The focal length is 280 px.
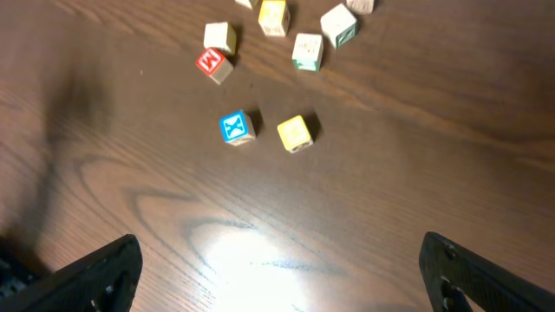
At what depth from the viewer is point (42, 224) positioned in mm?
422

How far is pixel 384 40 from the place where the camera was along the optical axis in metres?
0.331

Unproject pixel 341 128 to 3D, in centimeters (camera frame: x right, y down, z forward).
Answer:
(7.8, -3.1, 33.0)

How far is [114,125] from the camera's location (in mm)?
412

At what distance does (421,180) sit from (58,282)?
1.035ft

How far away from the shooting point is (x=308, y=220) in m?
0.325

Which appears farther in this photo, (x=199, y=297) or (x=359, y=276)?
(x=199, y=297)

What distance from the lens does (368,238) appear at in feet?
1.006

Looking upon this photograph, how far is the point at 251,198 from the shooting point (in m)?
0.346

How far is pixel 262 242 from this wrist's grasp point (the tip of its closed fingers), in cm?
25.1

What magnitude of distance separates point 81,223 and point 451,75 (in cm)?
51.8

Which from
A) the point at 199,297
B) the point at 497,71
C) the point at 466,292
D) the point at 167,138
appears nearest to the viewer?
the point at 466,292

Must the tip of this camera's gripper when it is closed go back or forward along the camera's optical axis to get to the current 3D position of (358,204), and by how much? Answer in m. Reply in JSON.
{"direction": "forward", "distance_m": 0.219}

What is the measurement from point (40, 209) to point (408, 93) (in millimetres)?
544

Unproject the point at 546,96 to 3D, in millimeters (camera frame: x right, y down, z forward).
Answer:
(276, -59, 283)

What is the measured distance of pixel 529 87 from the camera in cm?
28.8

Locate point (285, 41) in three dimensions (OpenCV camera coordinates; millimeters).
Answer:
(14, -147, 362)

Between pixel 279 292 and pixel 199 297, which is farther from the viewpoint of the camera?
pixel 199 297

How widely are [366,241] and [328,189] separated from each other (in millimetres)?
69

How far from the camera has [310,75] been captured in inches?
13.70

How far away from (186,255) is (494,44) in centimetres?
43.3

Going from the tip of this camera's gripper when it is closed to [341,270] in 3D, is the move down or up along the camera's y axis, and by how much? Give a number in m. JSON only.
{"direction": "down", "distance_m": 0.093}

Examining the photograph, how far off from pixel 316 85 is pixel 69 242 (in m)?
0.413

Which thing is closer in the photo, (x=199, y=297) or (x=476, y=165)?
(x=476, y=165)

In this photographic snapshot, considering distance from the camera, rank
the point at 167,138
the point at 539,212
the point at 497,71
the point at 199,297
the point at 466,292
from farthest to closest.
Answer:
1. the point at 167,138
2. the point at 199,297
3. the point at 497,71
4. the point at 539,212
5. the point at 466,292

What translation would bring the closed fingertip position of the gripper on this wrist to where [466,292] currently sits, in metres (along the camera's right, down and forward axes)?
(0.051, 0.002, -0.021)

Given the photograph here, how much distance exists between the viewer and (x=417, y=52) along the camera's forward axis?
0.320 metres
